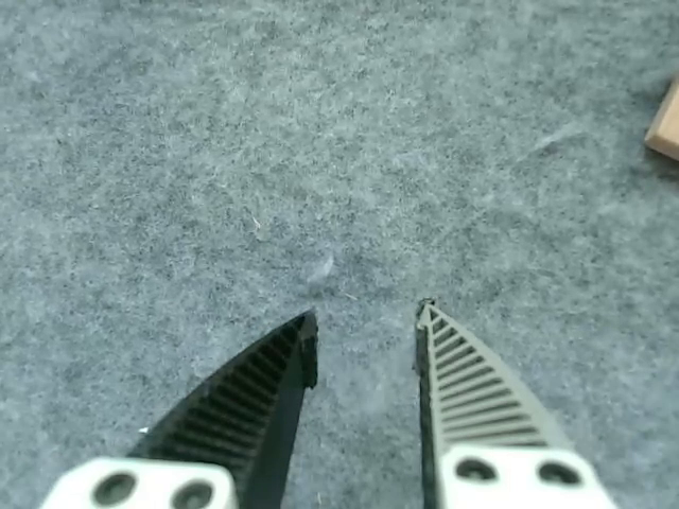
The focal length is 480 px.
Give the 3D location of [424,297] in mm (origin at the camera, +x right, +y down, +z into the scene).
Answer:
(26, 12, 146)

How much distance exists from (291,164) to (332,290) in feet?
0.143

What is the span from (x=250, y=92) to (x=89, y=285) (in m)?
0.086

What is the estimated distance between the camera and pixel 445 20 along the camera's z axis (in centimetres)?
15.5

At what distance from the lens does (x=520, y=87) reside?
0.487 ft

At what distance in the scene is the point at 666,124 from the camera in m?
0.133

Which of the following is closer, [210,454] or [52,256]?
[210,454]

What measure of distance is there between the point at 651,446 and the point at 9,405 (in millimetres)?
202

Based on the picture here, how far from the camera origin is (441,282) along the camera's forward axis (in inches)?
5.73

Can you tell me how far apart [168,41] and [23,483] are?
15.9 centimetres

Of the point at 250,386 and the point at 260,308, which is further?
the point at 260,308

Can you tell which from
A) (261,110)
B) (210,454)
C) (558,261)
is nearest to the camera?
(210,454)

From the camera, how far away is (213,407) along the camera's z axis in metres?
0.093

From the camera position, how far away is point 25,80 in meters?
0.179

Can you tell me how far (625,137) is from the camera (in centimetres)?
14.2

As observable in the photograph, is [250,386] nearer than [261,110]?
Yes

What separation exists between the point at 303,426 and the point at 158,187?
93 millimetres

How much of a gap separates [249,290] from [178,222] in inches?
1.36

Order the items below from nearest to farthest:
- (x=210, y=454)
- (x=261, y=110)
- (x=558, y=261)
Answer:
1. (x=210, y=454)
2. (x=558, y=261)
3. (x=261, y=110)

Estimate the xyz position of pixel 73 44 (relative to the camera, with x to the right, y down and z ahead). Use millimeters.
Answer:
(-98, -78, 177)

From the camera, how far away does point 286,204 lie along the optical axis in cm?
15.7

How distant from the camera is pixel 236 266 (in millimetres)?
157

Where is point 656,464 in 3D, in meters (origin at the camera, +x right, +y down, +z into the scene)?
(0.087, 0.057, 0.130)
